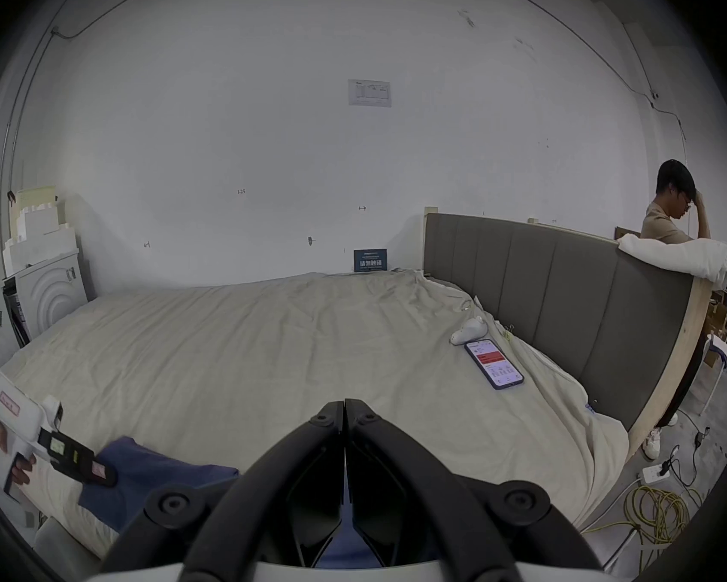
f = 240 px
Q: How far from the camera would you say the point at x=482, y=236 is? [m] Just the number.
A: 0.710
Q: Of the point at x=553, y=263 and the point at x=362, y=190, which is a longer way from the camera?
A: point at x=362, y=190
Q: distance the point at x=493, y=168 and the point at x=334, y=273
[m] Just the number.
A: 1.143
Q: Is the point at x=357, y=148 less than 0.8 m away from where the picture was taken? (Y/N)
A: N
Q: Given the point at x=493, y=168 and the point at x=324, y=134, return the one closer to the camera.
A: point at x=324, y=134
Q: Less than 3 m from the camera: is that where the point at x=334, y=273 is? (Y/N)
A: Y
